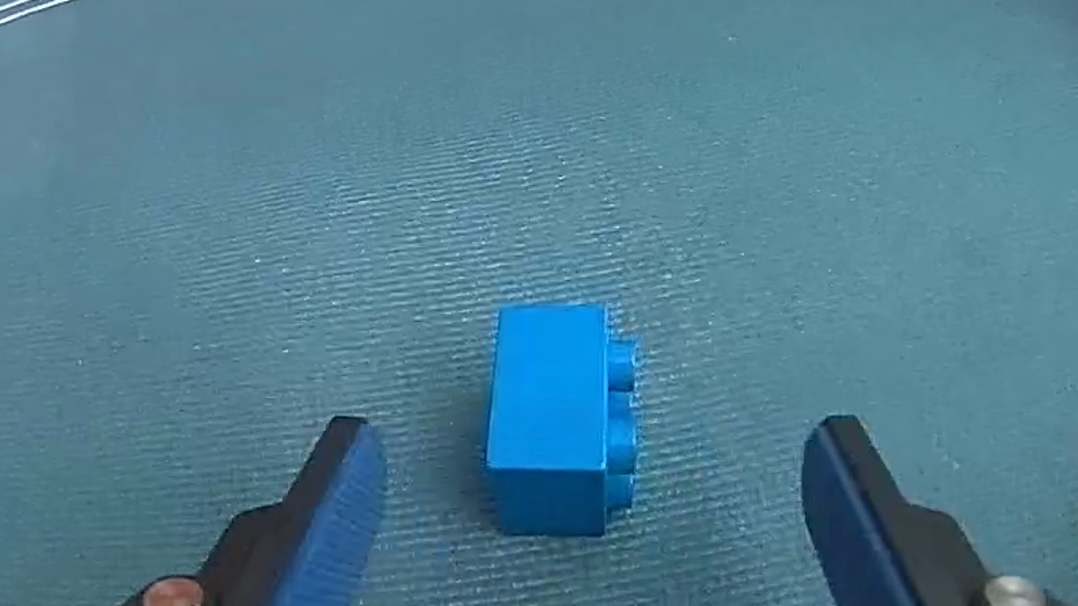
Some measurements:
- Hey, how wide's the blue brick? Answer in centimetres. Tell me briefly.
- Edge to edge, the blue brick spans 2.6 cm.
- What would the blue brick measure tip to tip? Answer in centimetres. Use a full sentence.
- The physical length of the blue brick comes to roughly 4.2 cm.
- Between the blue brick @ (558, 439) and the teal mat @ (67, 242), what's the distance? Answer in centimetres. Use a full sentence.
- The estimated distance from the teal mat to the blue brick is 16.7 cm.
